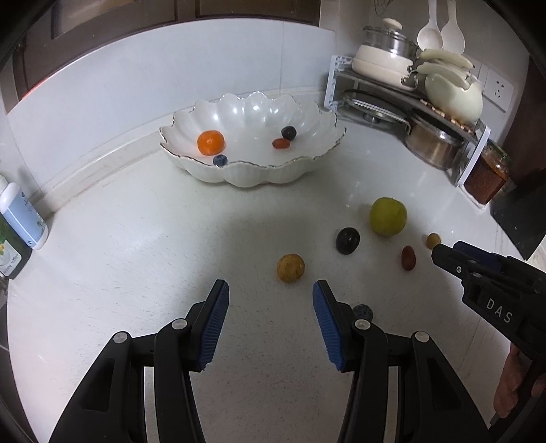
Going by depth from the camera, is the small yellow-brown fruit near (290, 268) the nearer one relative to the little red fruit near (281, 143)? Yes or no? Yes.
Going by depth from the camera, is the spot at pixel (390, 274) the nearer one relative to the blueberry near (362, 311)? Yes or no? No.
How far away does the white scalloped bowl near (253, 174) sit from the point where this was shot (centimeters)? I'd estimate 22.1 cm.
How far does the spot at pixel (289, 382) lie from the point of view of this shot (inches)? Its depth is about 5.7 in.
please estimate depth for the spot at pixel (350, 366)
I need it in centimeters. 6.2 cm, roughly.
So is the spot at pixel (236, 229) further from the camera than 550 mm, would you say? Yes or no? No.
